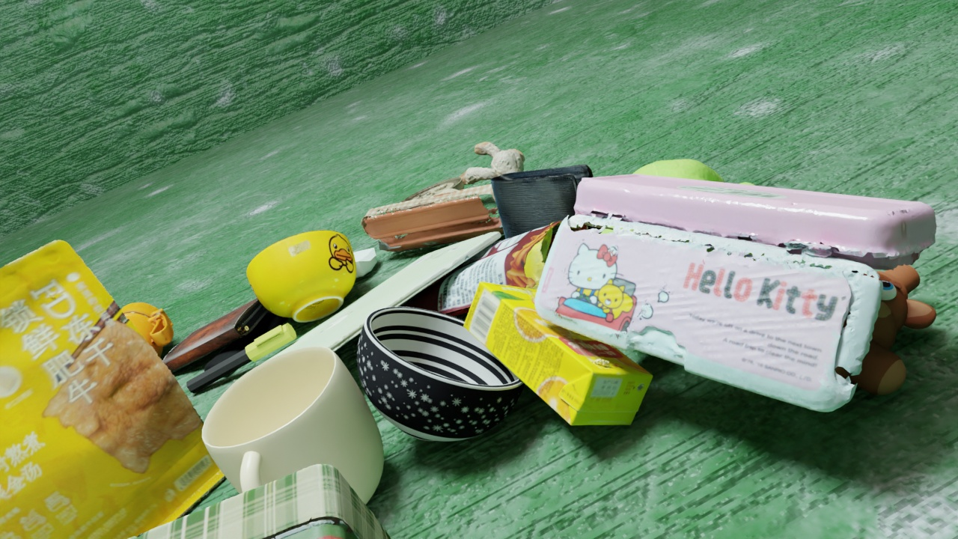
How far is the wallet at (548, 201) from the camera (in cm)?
68.3
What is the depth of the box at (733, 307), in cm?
39.7
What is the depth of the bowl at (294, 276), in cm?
75.1
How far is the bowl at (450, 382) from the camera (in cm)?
48.8
